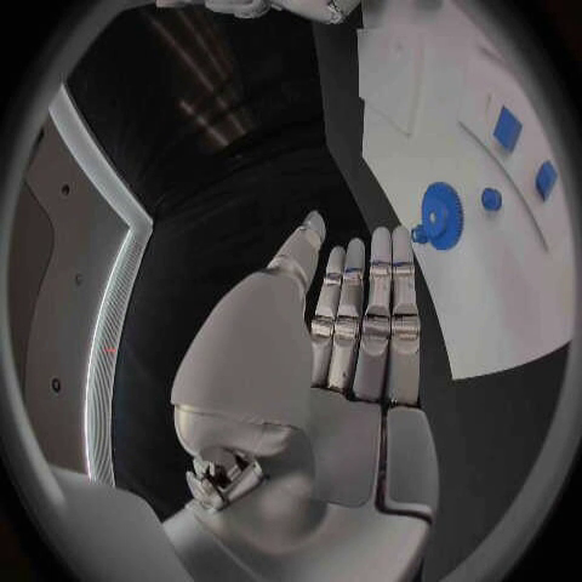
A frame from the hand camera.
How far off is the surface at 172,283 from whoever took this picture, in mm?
945 mm
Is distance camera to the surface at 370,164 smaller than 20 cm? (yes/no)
No
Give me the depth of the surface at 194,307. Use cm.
83.2 cm
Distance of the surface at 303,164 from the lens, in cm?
96.3 cm
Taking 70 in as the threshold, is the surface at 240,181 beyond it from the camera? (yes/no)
No
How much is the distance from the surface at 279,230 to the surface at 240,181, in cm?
55.1 cm
